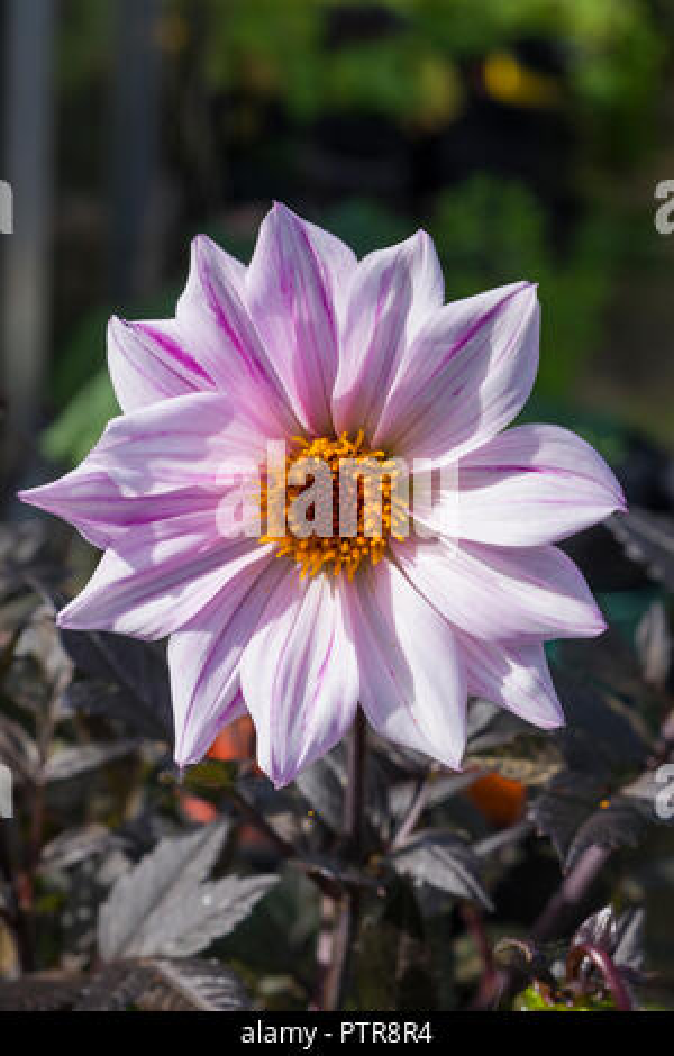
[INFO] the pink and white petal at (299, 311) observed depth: 331 millimetres.
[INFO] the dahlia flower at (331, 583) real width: 95 millimetres.
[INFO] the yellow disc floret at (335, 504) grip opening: 24 millimetres.
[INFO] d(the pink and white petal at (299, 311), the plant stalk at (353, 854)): 105 millimetres.
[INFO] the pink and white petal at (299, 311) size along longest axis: 37 millimetres.
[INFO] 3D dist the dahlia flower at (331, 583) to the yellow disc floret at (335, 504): 13 millimetres.
